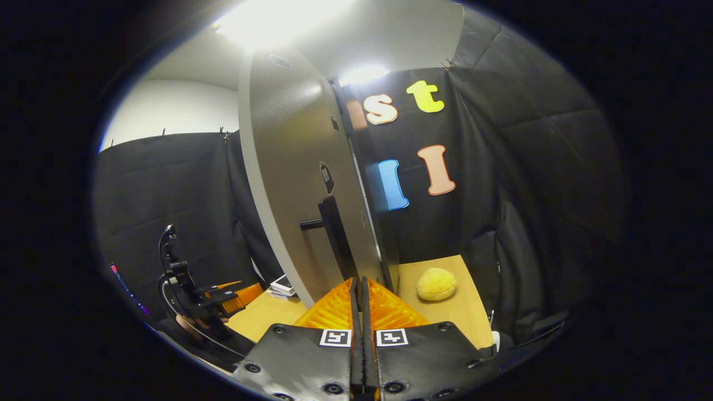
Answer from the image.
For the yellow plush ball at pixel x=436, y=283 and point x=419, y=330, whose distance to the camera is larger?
the yellow plush ball at pixel x=436, y=283

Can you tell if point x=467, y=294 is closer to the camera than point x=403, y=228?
yep

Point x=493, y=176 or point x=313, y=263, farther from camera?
point x=493, y=176

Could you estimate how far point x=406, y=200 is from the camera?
36.9 inches

